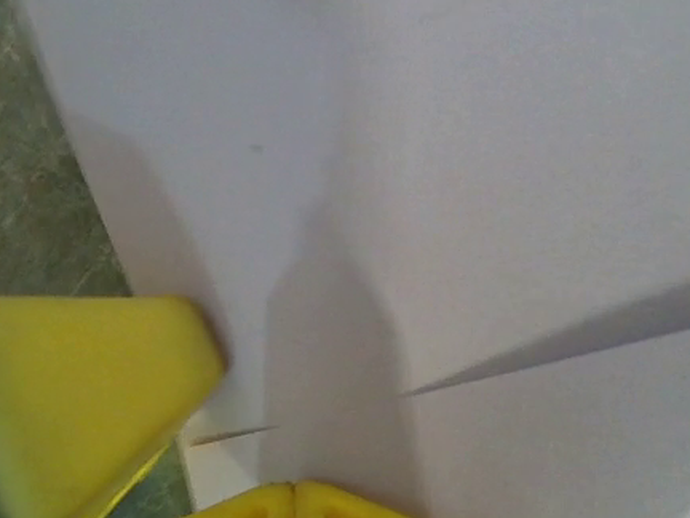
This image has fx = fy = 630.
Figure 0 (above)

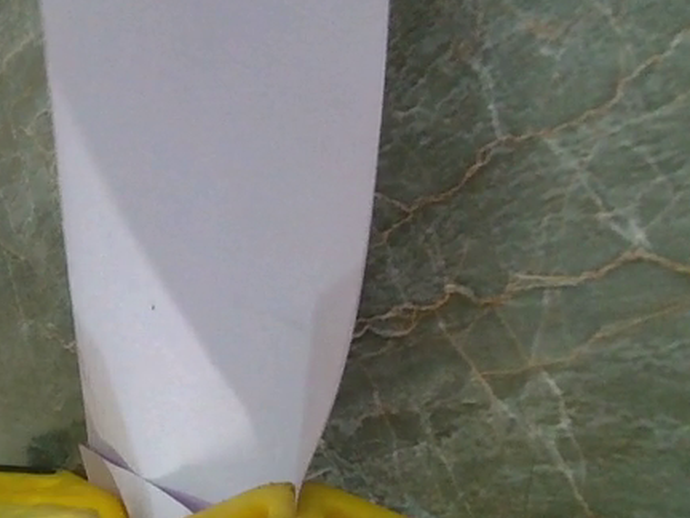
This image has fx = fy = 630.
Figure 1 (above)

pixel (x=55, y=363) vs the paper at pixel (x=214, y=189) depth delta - 0.04 m.
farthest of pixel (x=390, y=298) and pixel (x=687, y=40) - Pixel (x=390, y=298).
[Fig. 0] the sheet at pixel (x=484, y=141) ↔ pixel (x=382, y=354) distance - 0.03 m.
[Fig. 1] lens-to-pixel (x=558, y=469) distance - 0.09 m.
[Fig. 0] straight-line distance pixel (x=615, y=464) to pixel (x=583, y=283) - 0.02 m.
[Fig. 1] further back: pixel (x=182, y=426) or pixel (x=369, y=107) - Pixel (x=182, y=426).
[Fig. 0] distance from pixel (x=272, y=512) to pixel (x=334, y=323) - 0.03 m.
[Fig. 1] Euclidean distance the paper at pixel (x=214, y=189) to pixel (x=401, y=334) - 0.05 m.
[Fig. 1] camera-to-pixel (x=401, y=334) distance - 0.10 m.
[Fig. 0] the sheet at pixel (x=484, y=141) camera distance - 0.08 m.
